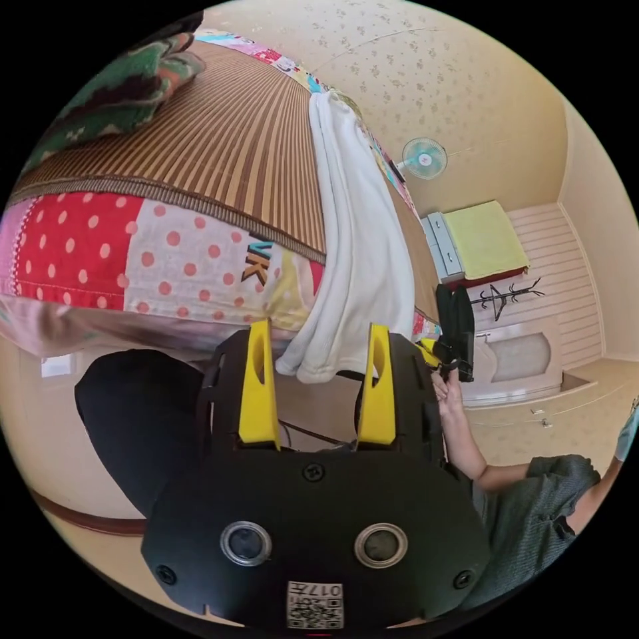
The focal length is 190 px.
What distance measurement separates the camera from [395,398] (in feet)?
0.241

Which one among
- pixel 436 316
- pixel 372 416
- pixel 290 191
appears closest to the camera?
pixel 372 416

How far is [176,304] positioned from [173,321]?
0.47 inches

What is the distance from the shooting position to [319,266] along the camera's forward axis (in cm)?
17.2

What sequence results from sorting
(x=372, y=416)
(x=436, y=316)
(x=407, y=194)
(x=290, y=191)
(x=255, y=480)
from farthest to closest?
(x=407, y=194), (x=436, y=316), (x=290, y=191), (x=372, y=416), (x=255, y=480)

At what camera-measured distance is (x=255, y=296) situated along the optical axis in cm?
13.2

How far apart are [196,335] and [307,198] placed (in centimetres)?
17.4

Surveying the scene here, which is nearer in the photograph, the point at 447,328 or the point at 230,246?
the point at 230,246

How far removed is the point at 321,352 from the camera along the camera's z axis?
0.170 m

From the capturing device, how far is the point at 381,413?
0.068m

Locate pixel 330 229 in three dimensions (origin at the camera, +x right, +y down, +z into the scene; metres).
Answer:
(0.008, -0.099, 0.178)

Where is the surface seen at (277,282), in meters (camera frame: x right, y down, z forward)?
(-0.035, -0.034, 0.142)

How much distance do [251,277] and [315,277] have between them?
0.065 m

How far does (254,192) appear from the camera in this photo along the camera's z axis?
121 millimetres

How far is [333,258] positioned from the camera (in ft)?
0.570

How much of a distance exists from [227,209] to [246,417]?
0.408ft

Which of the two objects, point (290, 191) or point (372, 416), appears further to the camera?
point (290, 191)

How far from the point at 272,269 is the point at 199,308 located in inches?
2.39

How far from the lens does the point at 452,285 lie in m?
1.783

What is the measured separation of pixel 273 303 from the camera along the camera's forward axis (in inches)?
5.75

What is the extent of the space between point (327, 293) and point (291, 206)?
0.090m

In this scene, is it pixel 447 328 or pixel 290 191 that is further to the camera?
pixel 447 328

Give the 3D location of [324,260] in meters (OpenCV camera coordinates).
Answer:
(0.002, -0.064, 0.177)
